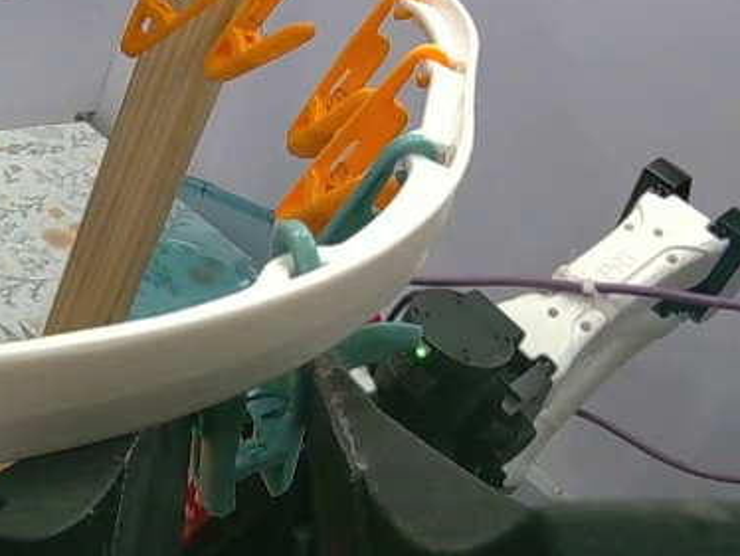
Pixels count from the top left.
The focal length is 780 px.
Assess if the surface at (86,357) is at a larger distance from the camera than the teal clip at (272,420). No.
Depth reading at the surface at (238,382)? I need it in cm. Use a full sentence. The range from the camera to the surface at (238,382) is 10.9 cm.
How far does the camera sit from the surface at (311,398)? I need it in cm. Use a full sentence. The surface at (311,398) sits 12.3 cm from the camera.
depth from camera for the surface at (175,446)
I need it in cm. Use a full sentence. The camera sees the surface at (175,446) at a depth of 11.0 cm.
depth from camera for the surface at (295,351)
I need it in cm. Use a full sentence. The distance between the lens and the surface at (295,351) is 11.6 cm.
